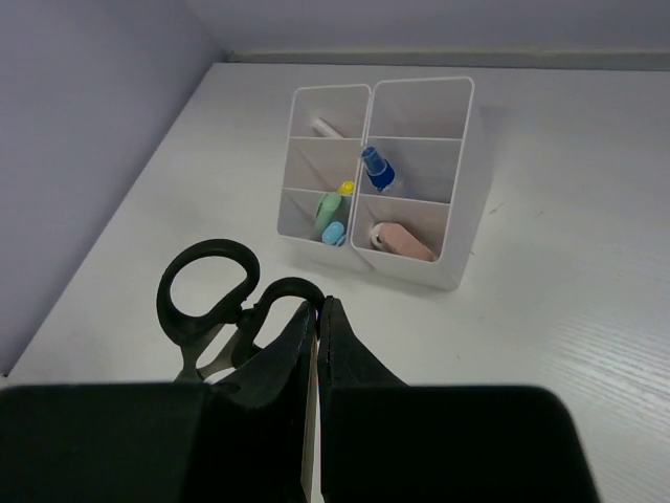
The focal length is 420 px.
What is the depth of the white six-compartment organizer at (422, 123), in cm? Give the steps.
Physical size ≈ 21.5 cm
Edges: (286, 162), (489, 187)
Size in pixels = √((489 − 286)² + (187 − 162)²) = 205 px
Distance = focal length × physical size / size in pixels = 420 × 21.5 / 205 = 44.0 cm
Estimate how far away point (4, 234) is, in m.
0.660
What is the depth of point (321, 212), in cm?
40.5
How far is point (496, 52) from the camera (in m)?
0.525
